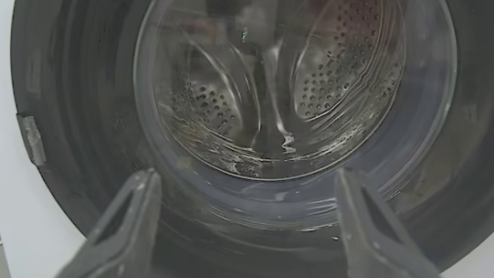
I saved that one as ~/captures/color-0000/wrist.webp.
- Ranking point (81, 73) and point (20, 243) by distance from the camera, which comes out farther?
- Point (20, 243).
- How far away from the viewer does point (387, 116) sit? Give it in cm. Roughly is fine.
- 51 centimetres.
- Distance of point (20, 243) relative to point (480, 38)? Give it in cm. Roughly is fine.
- 50 centimetres.
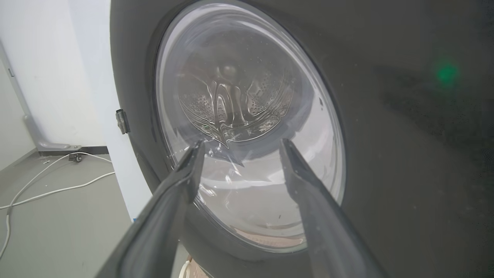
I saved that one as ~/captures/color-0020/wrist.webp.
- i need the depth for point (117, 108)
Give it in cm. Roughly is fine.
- 37 centimetres.
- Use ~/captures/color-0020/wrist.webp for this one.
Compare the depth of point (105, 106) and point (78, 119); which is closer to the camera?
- Point (105, 106).
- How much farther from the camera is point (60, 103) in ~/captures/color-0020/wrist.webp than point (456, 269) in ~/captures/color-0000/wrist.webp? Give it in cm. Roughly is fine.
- 36 centimetres.
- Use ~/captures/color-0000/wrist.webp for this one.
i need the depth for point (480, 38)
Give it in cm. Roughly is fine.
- 39 centimetres.
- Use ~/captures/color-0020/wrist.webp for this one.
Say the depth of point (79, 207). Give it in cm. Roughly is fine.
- 72 centimetres.
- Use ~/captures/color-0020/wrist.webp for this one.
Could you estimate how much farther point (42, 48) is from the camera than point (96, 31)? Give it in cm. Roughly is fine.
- 45 centimetres.
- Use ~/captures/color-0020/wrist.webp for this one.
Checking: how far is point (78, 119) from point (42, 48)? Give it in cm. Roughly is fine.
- 34 centimetres.
